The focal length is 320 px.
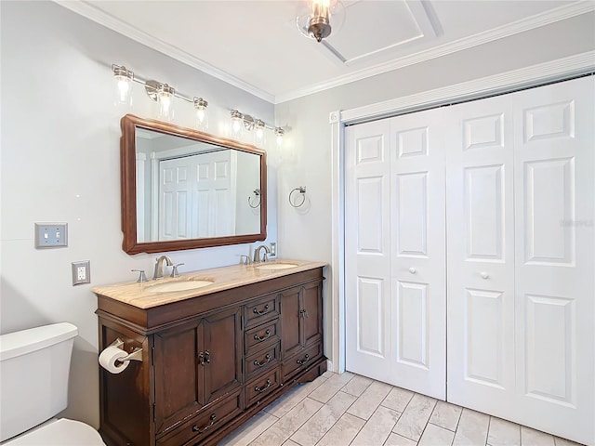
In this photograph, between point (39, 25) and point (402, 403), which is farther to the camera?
point (402, 403)

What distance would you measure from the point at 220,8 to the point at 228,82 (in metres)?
0.80

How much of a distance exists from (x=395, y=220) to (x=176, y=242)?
159cm

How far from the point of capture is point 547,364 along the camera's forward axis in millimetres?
1871

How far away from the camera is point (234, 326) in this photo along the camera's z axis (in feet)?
6.21

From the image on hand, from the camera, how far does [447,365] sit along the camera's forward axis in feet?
7.22

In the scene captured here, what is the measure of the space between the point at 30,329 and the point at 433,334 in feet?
7.82

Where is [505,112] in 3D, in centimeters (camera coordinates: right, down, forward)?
(131, -69, 199)

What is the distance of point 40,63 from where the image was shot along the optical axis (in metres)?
1.59

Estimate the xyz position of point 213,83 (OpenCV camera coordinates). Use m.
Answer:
(-0.65, -1.08, 2.45)

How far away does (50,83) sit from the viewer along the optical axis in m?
1.62

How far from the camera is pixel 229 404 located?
1856mm

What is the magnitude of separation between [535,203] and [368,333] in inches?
58.2

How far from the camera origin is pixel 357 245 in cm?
260

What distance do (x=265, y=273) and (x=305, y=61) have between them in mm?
1581

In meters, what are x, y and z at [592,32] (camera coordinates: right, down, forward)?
(1.63, -1.05, 1.74)

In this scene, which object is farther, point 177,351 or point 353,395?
point 353,395

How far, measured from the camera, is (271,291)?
2.13m

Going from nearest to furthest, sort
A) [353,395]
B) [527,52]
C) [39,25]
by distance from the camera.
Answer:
[39,25]
[527,52]
[353,395]

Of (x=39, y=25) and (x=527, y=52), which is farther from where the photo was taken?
(x=527, y=52)

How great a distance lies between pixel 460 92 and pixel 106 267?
248 cm

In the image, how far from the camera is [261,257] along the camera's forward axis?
2.82 meters

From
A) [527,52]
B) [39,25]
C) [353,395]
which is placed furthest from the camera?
[353,395]
